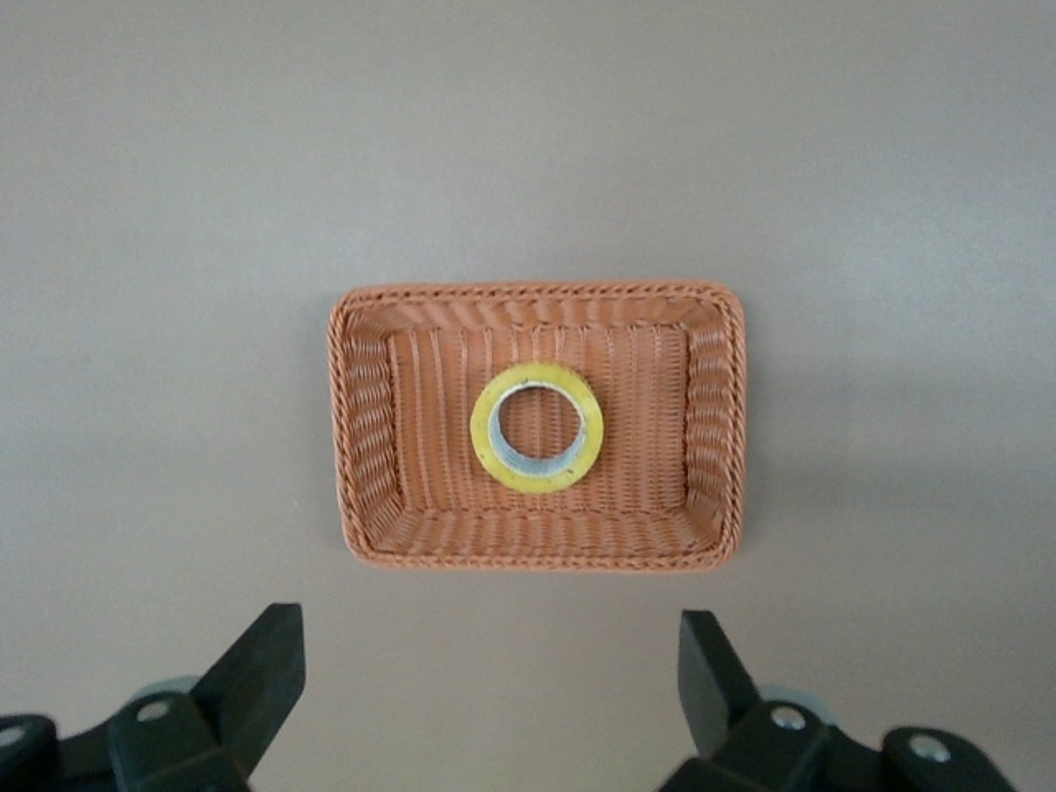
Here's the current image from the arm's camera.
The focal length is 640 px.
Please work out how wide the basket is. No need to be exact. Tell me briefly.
About 244 millimeters.
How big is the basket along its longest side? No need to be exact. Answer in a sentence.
My estimate is 346 millimeters.
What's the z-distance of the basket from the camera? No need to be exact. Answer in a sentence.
Its depth is about 530 millimeters.
